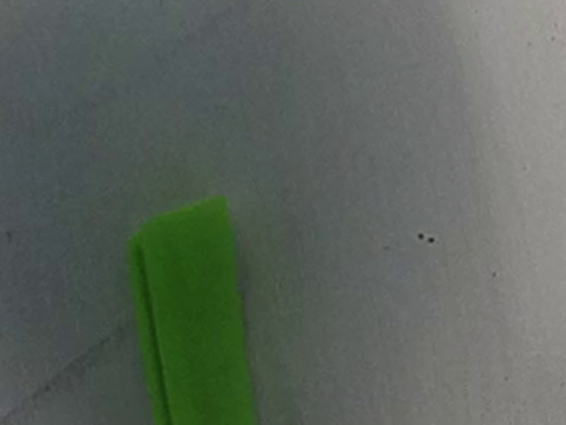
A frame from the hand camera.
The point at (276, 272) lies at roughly 10 cm from the camera.
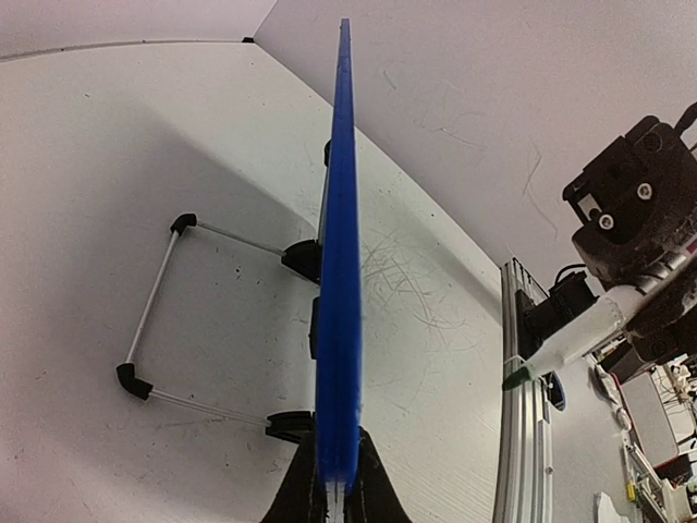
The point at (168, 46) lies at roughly 47 cm from the camera.
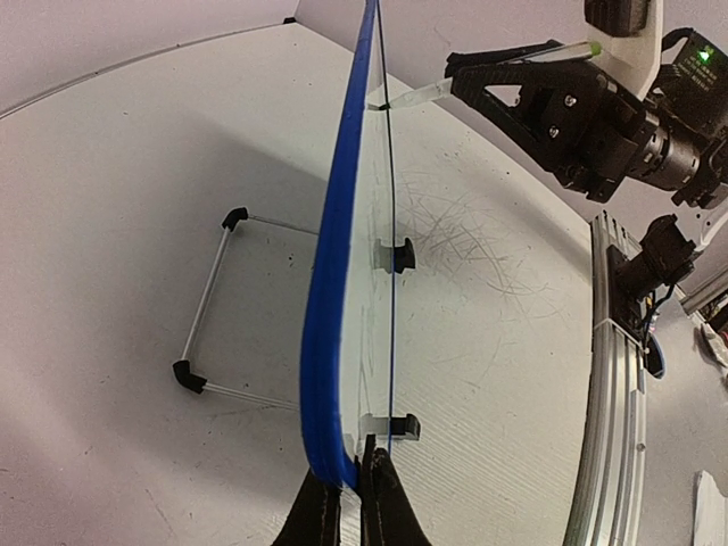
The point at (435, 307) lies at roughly 36 cm from the camera.
